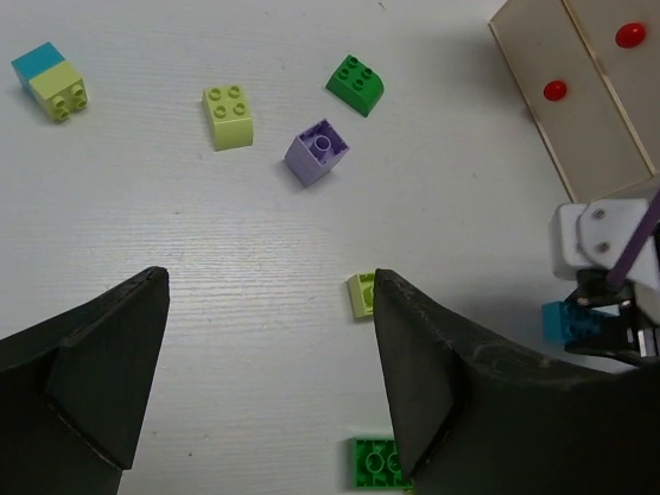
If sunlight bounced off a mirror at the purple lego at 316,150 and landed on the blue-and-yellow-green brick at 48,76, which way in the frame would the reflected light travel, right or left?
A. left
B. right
A
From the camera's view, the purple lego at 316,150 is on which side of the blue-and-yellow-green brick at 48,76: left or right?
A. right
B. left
A
